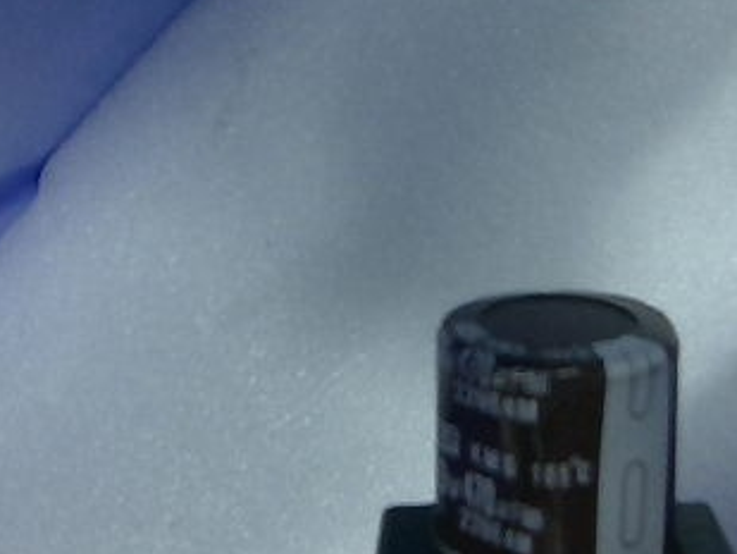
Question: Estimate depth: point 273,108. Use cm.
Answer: 21.0

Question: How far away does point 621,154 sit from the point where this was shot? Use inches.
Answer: 8.1

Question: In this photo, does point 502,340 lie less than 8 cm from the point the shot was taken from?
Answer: No

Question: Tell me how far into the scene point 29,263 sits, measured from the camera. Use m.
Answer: 0.224

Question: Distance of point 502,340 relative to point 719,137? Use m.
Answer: 0.093

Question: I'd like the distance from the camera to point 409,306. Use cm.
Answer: 22.0

